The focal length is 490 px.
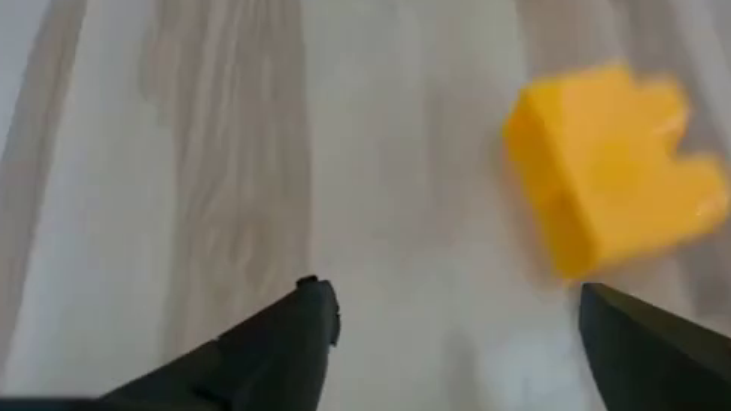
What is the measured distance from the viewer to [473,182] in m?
0.177

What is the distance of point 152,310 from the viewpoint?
16.1 cm

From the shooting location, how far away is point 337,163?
18.1 cm

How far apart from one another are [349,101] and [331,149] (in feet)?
0.072

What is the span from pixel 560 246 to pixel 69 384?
0.159m

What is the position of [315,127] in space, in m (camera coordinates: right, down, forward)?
(-0.018, -0.029, 0.186)

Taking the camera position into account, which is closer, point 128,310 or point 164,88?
point 128,310

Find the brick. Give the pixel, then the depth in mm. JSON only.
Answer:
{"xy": [611, 169], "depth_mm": 145}

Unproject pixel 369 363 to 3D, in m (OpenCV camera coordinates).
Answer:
(0.002, 0.050, 0.154)

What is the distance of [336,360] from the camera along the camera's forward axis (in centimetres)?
15.5

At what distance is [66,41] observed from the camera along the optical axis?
201 millimetres

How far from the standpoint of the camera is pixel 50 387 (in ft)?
0.503

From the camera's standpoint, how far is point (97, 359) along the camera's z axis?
156 millimetres

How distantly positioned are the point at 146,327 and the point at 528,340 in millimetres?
122

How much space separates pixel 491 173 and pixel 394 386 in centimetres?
8.2

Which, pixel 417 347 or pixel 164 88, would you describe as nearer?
pixel 417 347

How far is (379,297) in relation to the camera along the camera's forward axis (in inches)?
6.38
